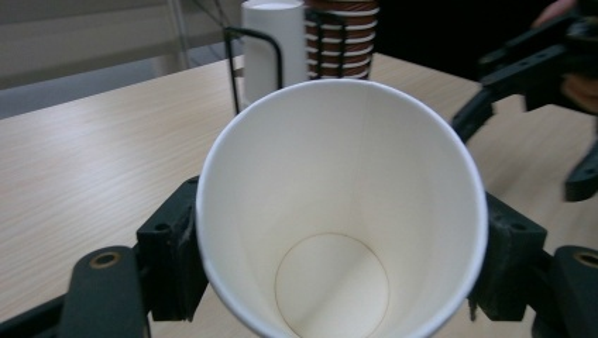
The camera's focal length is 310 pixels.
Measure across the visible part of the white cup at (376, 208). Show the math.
Real span ≈ 6.7 cm
Edges: (196, 208), (485, 208)
Span in the image = 485 − 196 = 289 px
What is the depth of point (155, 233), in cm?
6.5
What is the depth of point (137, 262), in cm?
6.6
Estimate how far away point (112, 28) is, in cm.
149.1
